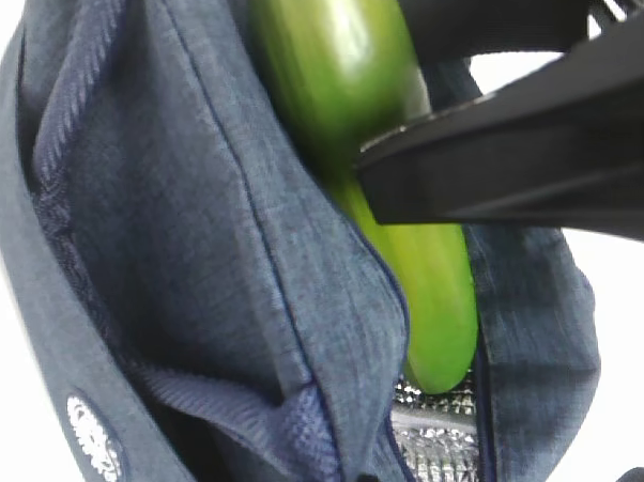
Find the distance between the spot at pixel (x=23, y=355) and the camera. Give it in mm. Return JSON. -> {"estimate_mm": 256}
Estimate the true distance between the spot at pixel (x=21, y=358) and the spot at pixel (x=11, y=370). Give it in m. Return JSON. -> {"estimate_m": 0.007}
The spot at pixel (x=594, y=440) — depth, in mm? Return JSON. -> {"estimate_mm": 325}
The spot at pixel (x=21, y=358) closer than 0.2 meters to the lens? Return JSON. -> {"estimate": false}
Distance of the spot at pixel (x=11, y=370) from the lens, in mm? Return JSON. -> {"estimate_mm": 254}
